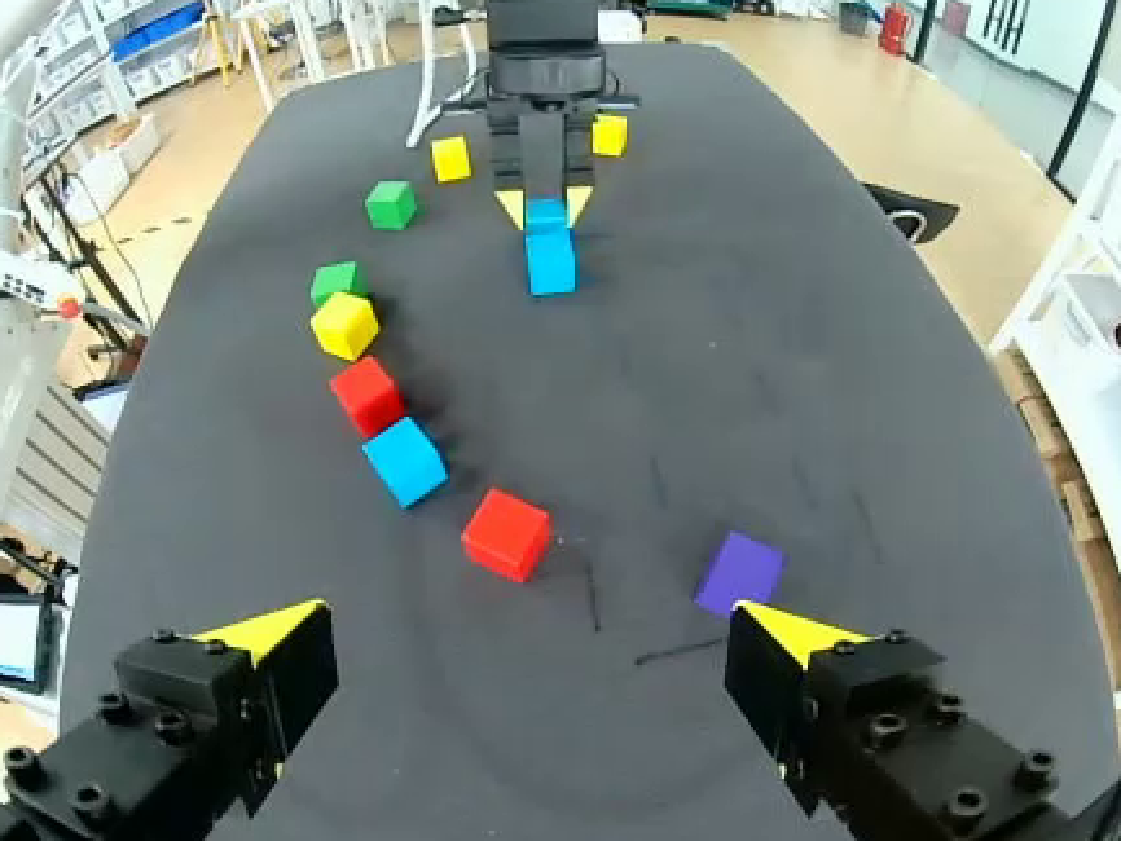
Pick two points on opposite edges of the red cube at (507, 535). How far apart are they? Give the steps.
Actual size ≈ 3.6 cm
Edge pixels: (472, 518), (542, 553)
Size in the image = √((542 - 472)² + (553 - 518)²) = 78 px
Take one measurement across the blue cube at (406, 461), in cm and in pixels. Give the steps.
Actual size ≈ 3.9 cm
Edge pixels: (385, 429), (427, 492)
Size in the image = √((427 - 385)² + (492 - 429)²) = 76 px
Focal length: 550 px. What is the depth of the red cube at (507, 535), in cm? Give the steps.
Distance = focal length × actual size / size in the image = 550 × 3.6 / 78 = 25.4 cm
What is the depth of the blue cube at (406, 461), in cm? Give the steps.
Distance = focal length × actual size / size in the image = 550 × 3.9 / 76 = 28.2 cm
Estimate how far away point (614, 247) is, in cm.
40.0
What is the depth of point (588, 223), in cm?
41.7
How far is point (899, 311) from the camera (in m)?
0.358
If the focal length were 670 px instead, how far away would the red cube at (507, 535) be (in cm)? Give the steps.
Distance = focal length × actual size / size in the image = 670 × 3.6 / 78 = 30.9 cm
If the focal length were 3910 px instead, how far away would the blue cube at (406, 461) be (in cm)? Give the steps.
Distance = focal length × actual size / size in the image = 3910 × 3.9 / 76 = 200.6 cm
